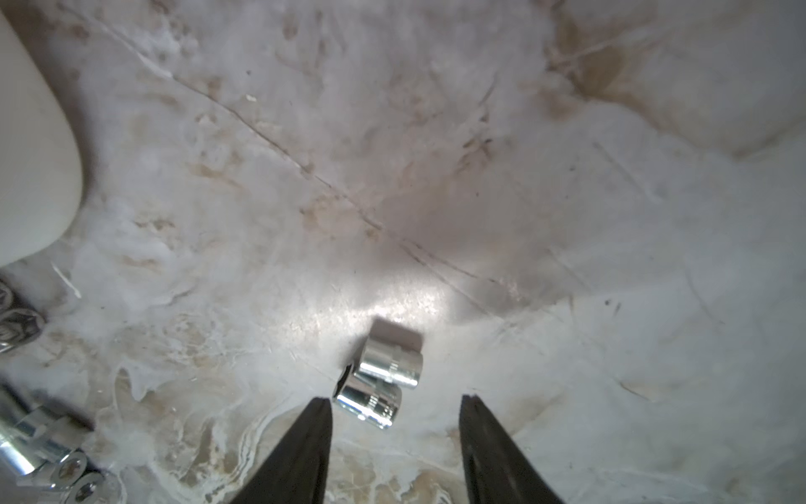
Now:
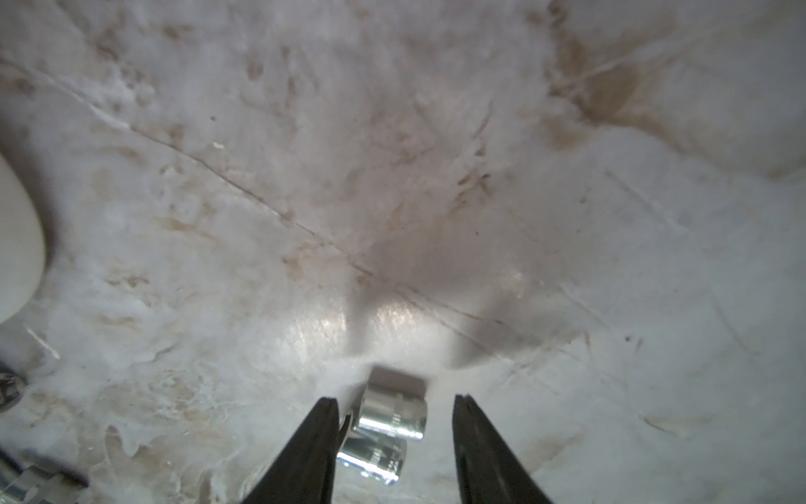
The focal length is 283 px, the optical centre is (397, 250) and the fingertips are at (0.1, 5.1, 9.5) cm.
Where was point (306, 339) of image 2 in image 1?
[315, 288]
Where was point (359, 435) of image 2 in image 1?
[358, 383]
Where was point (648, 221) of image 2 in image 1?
[629, 191]
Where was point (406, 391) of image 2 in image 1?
[404, 344]
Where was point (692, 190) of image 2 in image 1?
[668, 164]
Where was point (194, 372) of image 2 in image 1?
[207, 317]
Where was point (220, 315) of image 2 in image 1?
[237, 261]
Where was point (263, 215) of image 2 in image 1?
[286, 166]
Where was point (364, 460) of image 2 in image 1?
[361, 404]
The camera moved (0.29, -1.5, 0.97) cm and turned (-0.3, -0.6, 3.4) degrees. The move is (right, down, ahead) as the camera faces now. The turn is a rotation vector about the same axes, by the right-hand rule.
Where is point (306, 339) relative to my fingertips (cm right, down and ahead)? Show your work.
Same point in image 1: (315, 288)
Lens distortion: small
Without the rotation = (315, 288) rotated by (0.3, 0.6, -3.4) degrees = (321, 291)
Disparity in y = 291 − 339 = -48 px
Pixels from centre = 291 − 250 = 41 px
Depth = (focal length × move down − pixels from centre × move ahead) / disparity = (283 × (-1.5) − 41 × 0.97) / (-48) = (-424.5 − 39.77) / (-48) = -464.27 / (-48) = 9.7 cm
Right of the camera ≈ -3.1 cm
Down from the camera ≈ 2.8 cm
Offset = (right, down, depth) − fingertips = (-3.1, 2.8, 9.7) − (0.1, 5.1, 9.5) = (-3.2, -2.3, 0.2) cm
Would closing now pinch that exact spot? no
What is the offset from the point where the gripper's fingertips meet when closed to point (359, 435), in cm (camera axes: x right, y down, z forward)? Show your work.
Same point in image 1: (358, 383)
Lens distortion: small
Without the rotation = (358, 383) rotated by (0.3, 0.6, -3.4) degrees = (369, 383)
Disparity in y = 383 − 435 = -52 px
Pixels from centre = 383 − 250 = 133 px
Depth = (focal length × move down − pixels from centre × move ahead) / disparity = (283 × (-1.5) − 133 × 0.97) / (-52) = (-424.5 − 129.01) / (-52) = -553.51 / (-52) = 10.6 cm
Right of the camera ≈ -1.4 cm
Down from the camera ≈ 6.5 cm
Offset = (right, down, depth) − fingertips = (-1.4, 6.5, 10.6) − (0.1, 5.1, 9.5) = (-1.5, 1.4, 1.1) cm
Would closing now pinch that exact spot? maybe
